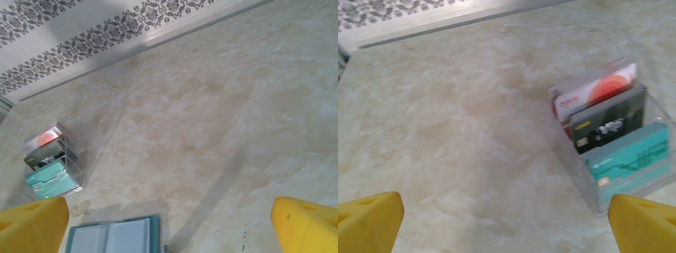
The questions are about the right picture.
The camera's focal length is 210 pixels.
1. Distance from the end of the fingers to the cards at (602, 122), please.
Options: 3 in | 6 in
6 in
